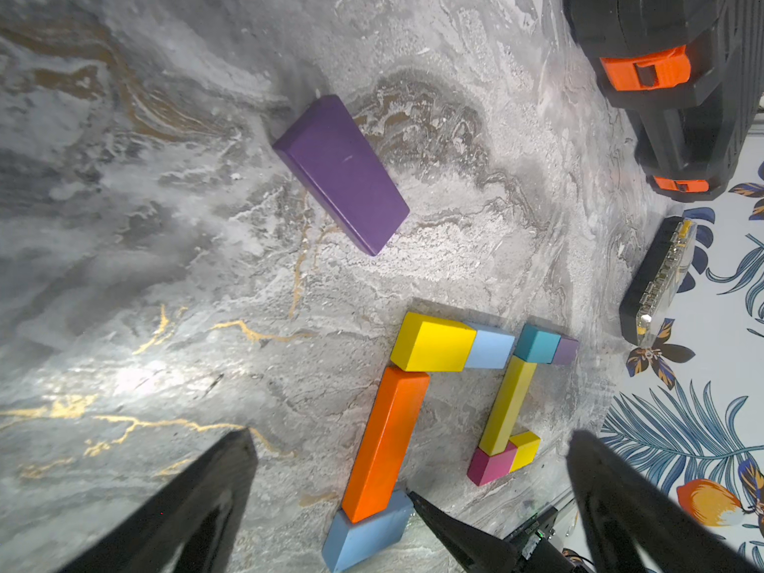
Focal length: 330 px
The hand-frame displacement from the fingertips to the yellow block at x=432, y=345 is 0.5 in right, 1.8 in down and 3.9 in forward.
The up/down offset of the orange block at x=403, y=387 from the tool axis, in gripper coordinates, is 2.4 in down.
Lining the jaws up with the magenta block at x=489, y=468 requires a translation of 2.9 in right and 8.5 in down.
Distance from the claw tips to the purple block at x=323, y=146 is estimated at 4.0 in.
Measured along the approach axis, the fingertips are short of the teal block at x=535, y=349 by 7.1 in.
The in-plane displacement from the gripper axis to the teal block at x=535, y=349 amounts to 4.6 in right and 4.7 in down.
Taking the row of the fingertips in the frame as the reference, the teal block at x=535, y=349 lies above it.
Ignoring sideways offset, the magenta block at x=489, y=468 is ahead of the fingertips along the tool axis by 5.4 in.
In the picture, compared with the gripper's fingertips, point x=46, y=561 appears lower.
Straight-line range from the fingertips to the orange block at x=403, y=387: 4.1 in.
